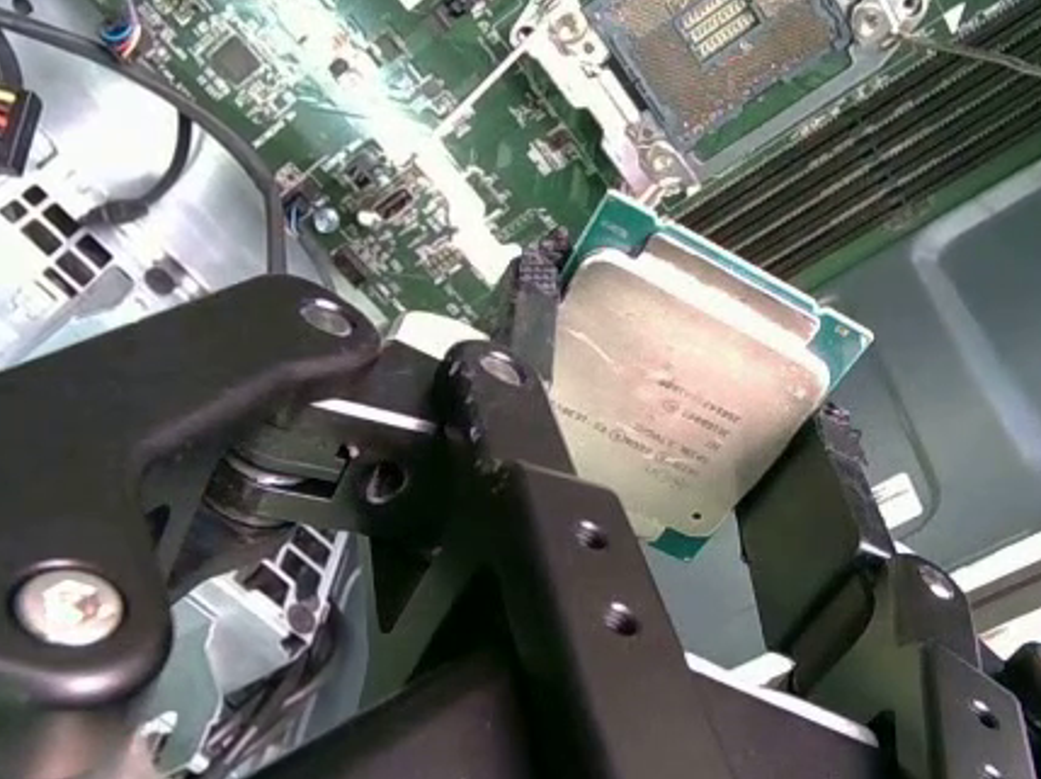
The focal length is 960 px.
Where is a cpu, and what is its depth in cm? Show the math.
Location: (680, 404)
Endpoints: (556, 319), (783, 450)
Span in pixels = √((783 − 556)² + (450 − 319)²) = 262 px
Real span ≈ 4.1 cm
Depth = focal length × real span ÷ span in pixels = 960 × 4.1 ÷ 262 = 15.0 cm
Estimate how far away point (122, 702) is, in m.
0.06
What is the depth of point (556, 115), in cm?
28.9
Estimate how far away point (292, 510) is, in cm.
10.9
